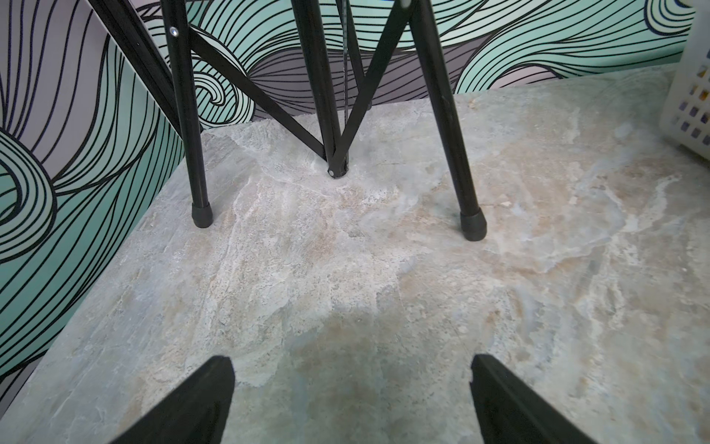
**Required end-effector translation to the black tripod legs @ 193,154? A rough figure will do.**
Left by 14 centimeters / up by 4 centimeters / forward by 16 centimeters

